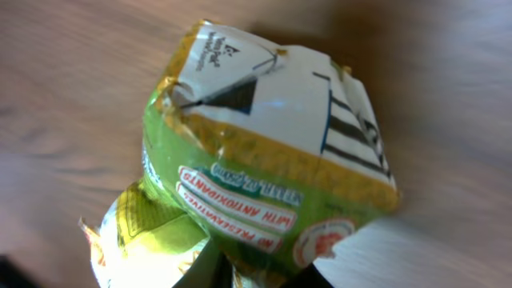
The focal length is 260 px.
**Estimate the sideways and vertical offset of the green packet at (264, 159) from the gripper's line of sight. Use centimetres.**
right by 0.3 cm, up by 4.2 cm

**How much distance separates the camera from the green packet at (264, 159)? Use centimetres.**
6.0 cm

